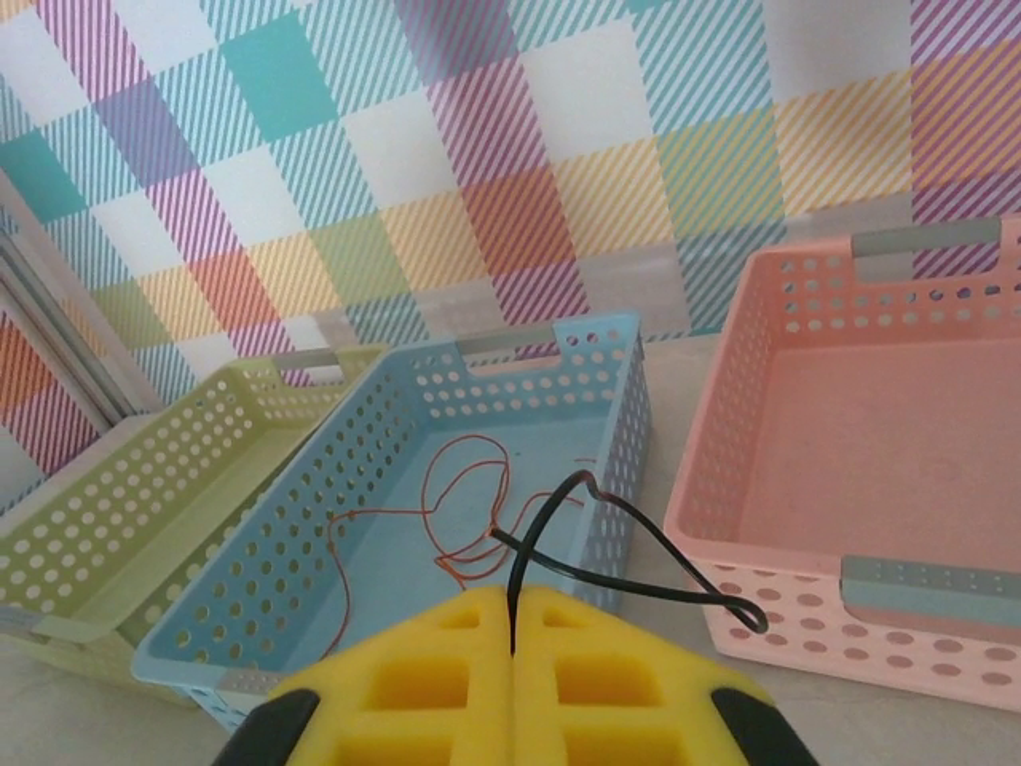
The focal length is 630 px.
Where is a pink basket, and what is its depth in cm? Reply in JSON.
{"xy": [846, 495], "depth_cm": 34.0}
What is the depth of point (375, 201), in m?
0.593
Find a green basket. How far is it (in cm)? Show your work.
Position in the image: (93, 567)
Opposite edges: (60, 666), (240, 361)
Apparent span = √((240 - 60)² + (666 - 361)²) = 354 px
True span ≈ 29.1 cm
Distance from the camera = focal length × true span / apparent span = 630 × 29.1 / 354 = 51.8 cm
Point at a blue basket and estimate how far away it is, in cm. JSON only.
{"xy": [257, 618], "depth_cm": 35.3}
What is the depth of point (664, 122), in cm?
48.6
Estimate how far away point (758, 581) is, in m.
0.236
